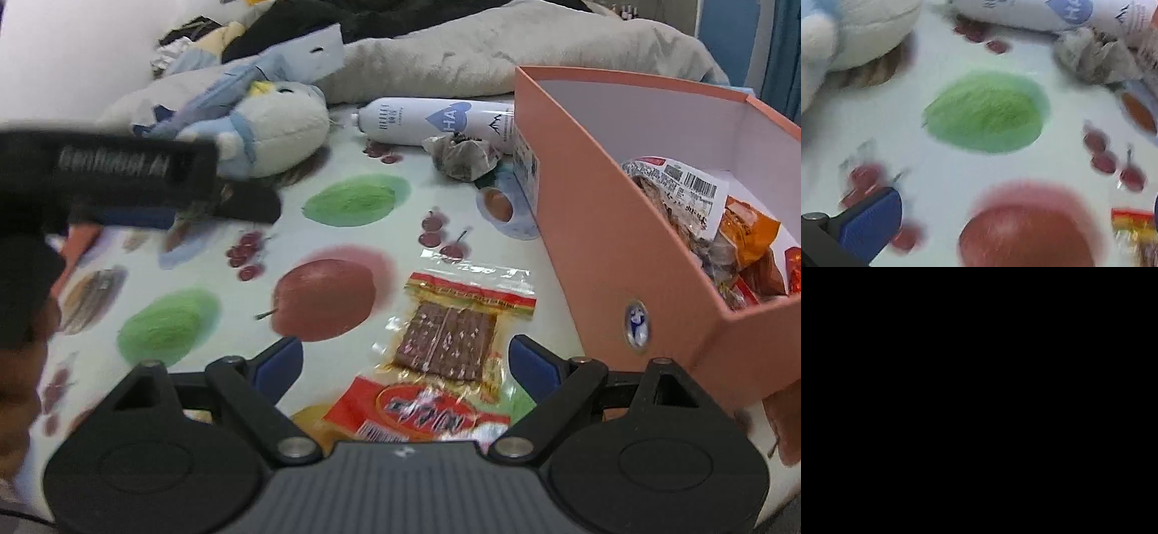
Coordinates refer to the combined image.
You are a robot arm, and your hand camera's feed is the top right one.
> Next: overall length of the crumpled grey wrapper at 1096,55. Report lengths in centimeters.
approximately 8 cm
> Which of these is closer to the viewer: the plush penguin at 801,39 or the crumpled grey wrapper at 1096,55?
the plush penguin
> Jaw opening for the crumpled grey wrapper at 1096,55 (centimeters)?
approximately 5 cm
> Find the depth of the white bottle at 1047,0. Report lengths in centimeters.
approximately 39 cm
